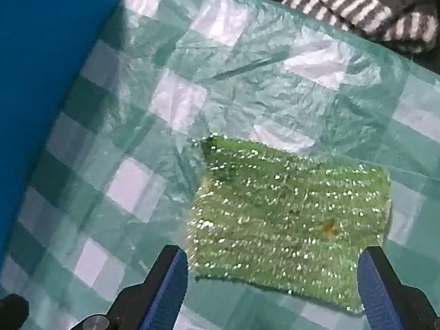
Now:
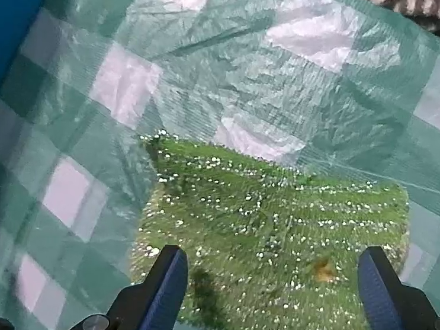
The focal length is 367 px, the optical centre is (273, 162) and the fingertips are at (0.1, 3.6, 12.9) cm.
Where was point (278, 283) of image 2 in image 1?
[299, 239]
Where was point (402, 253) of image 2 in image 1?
[386, 214]
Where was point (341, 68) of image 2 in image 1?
[339, 87]
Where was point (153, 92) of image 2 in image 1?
[201, 107]
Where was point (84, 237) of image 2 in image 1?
[144, 219]
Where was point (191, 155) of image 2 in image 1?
[236, 149]
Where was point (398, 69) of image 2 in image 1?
[380, 86]
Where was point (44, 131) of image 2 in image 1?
[108, 138]
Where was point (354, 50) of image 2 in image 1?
[347, 74]
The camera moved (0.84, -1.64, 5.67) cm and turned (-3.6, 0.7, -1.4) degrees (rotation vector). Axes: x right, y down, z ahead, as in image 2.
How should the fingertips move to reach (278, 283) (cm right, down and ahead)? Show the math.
Match in image 1: (299, 239)
Lens distortion: small
Corrected for the turn = (299, 239) rotated by (3.6, -0.7, 1.4) degrees = (293, 216)
Shift in y = 216 - 283 = -67 px
Pixels from centre = 216 - 162 = 54 px
Depth = (focal length * move down - pixels from centre * move ahead) / shift = (367 * (-1.64) - 54 * 5.67) / (-67) = (-601.88 - 306.18) / (-67) = -908.06 / (-67) = 13.6 cm
Right of the camera: about 0.2 cm
Down from the camera: about 4.7 cm
Offset = (right, down, depth) - fingertips = (0.2, 4.7, 13.6) - (0.1, 3.6, 12.9) = (0.1, 1.1, 0.7) cm
Between the fingers? maybe
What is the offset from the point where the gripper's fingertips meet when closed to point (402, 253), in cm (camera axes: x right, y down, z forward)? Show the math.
Match in image 1: (386, 214)
Lens distortion: significant, but it mostly cancels in the depth
Corrected for the turn = (386, 214) rotated by (3.6, -0.7, 1.4) degrees = (379, 193)
Shift in y = 193 - 253 = -60 px
Pixels from centre = 193 - 162 = 31 px
Depth = (focal length * move down - pixels from centre * move ahead) / shift = (367 * (-1.64) - 31 * 5.67) / (-60) = (-601.88 - 175.77) / (-60) = -777.65 / (-60) = 13.0 cm
Right of the camera: about 4.9 cm
Down from the camera: about 3.5 cm
Offset = (right, down, depth) - fingertips = (4.9, 3.5, 13.0) - (0.1, 3.6, 12.9) = (4.8, -0.1, 0.1) cm
Between the fingers? maybe
